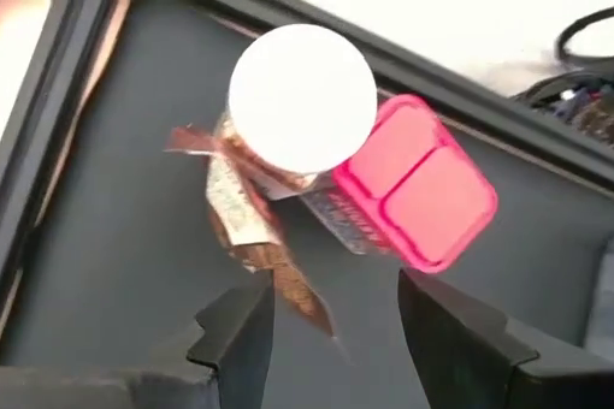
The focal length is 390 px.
The Euclidean distance from the gripper fingertips to the jar seen at column 302, row 99 is 0.06m.
